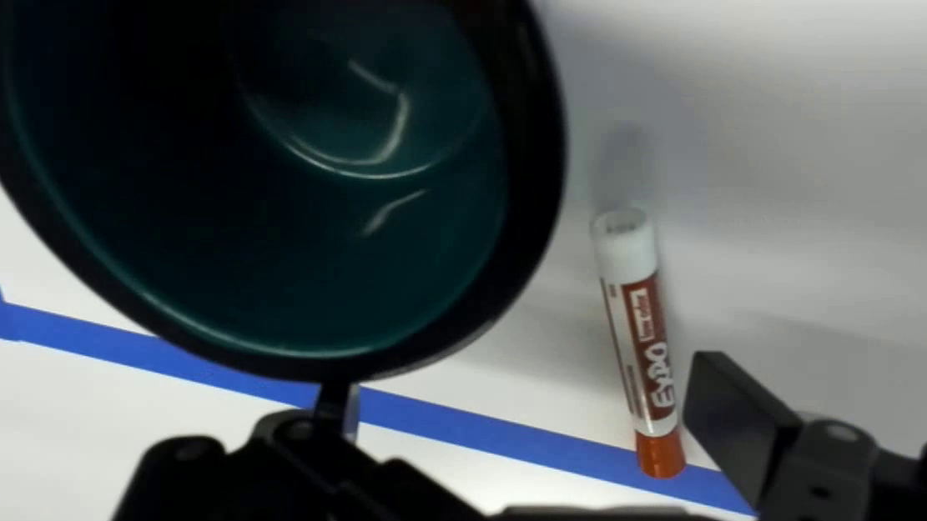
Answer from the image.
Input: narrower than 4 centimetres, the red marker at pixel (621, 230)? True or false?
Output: true
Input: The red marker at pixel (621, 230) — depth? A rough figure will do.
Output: about 18 centimetres
